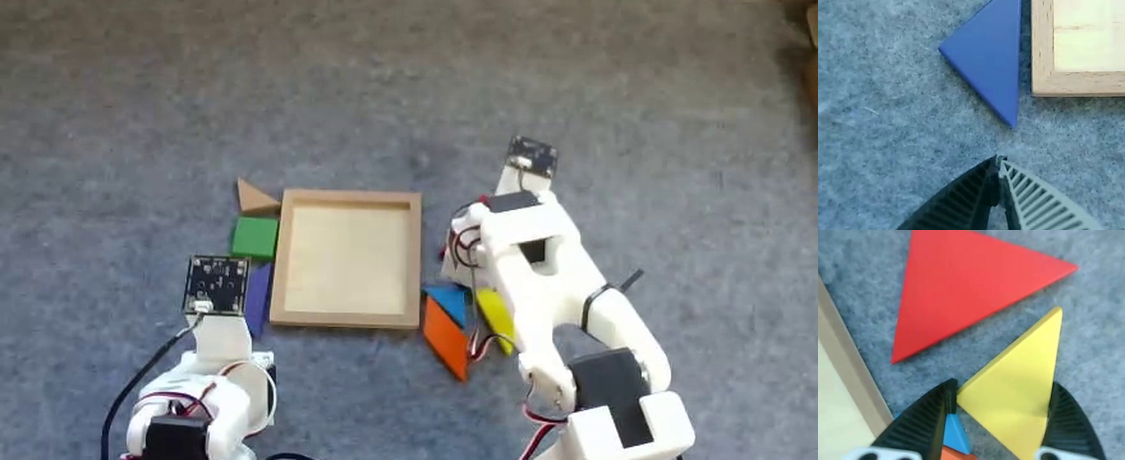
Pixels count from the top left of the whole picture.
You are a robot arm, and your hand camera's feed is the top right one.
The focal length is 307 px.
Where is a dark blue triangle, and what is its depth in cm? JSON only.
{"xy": [991, 66], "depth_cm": 12.7}
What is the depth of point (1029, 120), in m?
0.14
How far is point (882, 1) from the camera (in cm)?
13.8
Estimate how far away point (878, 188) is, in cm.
13.2
